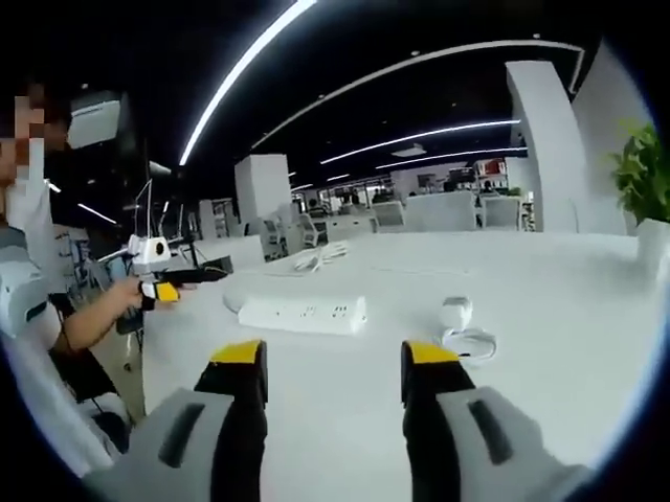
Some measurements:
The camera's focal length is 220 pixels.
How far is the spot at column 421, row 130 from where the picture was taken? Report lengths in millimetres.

Estimated at 4027 millimetres.

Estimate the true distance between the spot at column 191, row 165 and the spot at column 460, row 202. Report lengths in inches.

approx 226 inches

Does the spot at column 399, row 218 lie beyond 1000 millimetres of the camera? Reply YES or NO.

YES

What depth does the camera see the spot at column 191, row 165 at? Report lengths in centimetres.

442 centimetres or so.

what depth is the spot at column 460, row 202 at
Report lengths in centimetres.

It's about 112 centimetres away.

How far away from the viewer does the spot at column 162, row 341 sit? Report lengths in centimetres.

It's about 29 centimetres away.

